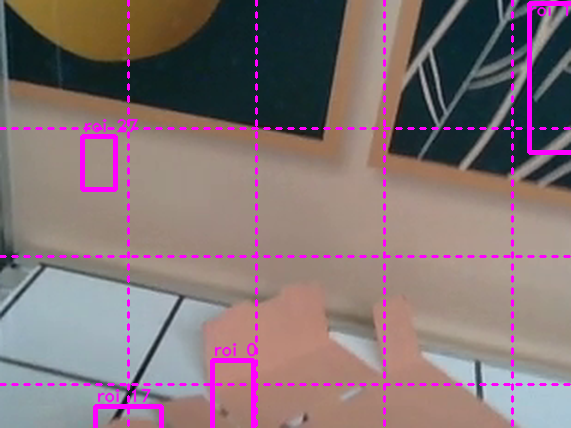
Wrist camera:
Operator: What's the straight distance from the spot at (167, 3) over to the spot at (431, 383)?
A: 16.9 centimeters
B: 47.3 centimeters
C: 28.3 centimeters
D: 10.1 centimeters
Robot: C
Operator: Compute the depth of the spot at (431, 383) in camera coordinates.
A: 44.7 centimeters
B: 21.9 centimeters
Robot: A
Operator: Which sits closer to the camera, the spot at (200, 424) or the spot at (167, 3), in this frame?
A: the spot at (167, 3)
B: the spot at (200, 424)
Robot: B
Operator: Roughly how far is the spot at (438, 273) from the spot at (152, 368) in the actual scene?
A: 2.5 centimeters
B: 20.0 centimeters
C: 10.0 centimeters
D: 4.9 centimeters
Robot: B
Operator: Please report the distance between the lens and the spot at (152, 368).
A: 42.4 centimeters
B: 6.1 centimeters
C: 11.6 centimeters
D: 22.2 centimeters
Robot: A
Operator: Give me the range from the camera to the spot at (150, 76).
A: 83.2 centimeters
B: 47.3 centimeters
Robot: B
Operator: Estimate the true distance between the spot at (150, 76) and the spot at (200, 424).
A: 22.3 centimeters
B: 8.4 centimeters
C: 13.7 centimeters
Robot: A
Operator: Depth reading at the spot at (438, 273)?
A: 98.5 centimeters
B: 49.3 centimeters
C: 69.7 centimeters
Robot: B
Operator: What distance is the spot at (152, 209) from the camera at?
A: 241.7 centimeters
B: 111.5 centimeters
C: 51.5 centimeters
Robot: C
